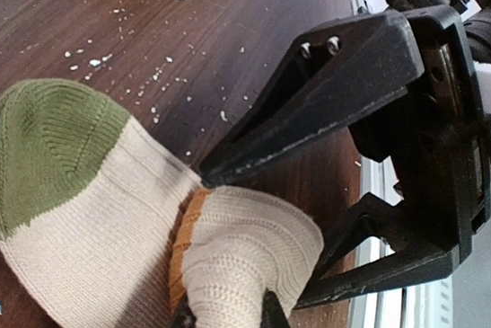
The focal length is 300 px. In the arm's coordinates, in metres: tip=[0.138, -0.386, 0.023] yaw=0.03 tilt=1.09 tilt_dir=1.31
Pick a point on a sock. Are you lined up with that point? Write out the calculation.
Sock: pixel (244, 244)
Spot straight below the gripper: (201, 307)
Error right in the image ≈ -0.004 m
Error up in the image ≈ 0.017 m
Image right, in the arm's axes = (cos(yaw), sin(yaw)) = (cos(0.03), sin(0.03)) = (1.000, 0.030)
Image up, in the arm's axes = (-sin(yaw), cos(yaw)) = (-0.030, 1.000)
Move = error right · image right + error up · image up = -0.004 · (1.000, 0.030) + 0.017 · (-0.030, 1.000) = (-0.005, 0.017) m
Goal = tip + move = (0.138, -0.386) + (-0.005, 0.017) = (0.133, -0.369) m
Length of the move = √((-0.005)² + 0.017²) = 0.018 m
Lined up (within 0.02 m)? 0.018 < 0.02, so yes
